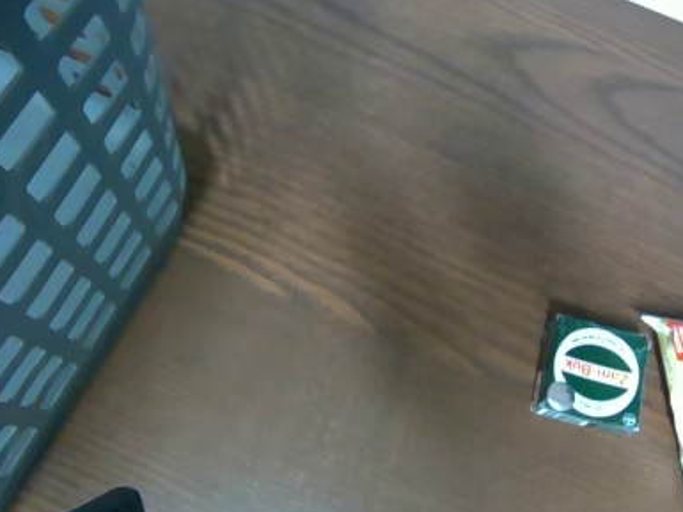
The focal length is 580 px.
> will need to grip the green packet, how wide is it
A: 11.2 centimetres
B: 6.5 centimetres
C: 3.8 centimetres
B
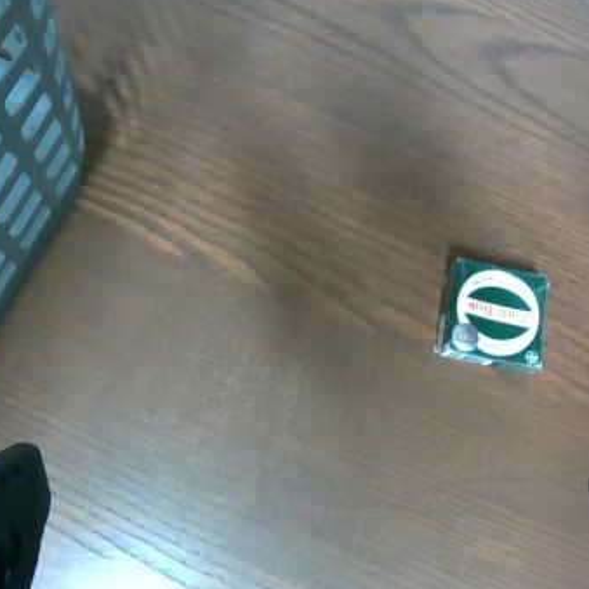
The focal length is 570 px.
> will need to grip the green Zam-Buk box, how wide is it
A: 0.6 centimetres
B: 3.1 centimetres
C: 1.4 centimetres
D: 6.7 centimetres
D
